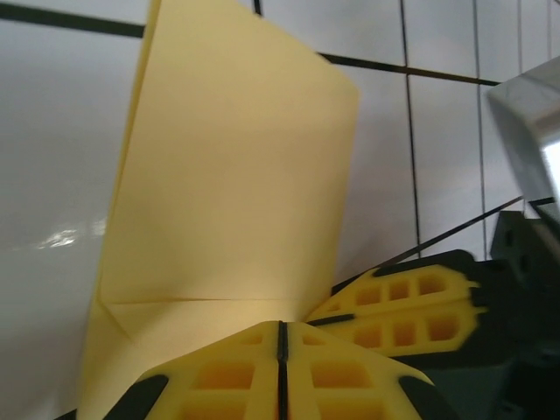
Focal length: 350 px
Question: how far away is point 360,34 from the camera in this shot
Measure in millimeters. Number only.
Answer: 161

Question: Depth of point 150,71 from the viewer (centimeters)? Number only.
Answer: 10

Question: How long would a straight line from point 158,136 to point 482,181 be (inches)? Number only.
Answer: 10

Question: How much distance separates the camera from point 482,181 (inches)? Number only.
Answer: 10

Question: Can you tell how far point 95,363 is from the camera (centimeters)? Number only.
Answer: 9

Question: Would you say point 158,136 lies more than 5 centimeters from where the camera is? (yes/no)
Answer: yes

